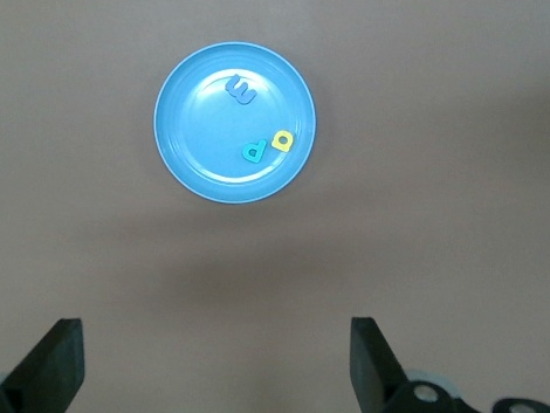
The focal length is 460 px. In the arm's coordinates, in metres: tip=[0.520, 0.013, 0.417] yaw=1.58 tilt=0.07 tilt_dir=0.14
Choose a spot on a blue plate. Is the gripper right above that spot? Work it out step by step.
Blue plate: pixel (234, 121)
Where the gripper would land: (236, 154)
Offset right in the picture ~ -0.002 m
Offset up in the picture ~ 0.043 m
Picture right, in the arm's axes = (cos(yaw), sin(yaw)) = (cos(1.58), sin(1.58)) = (-0.009, 1.000)
Picture up, in the arm's axes = (-sin(yaw), cos(yaw)) = (-1.000, -0.009)
Move = offset right * picture right + offset up * picture up = -0.002 * (-0.009, 1.000) + 0.043 * (-1.000, -0.009) = (-0.043, -0.002) m
Goal = tip + move = (0.520, 0.013) + (-0.043, -0.002) = (0.477, 0.011) m
Length of the move = sqrt((-0.043)**2 + (-0.002)**2) = 0.043 m
Lined up (within 0.02 m)? 0.043 >= 0.02, so no
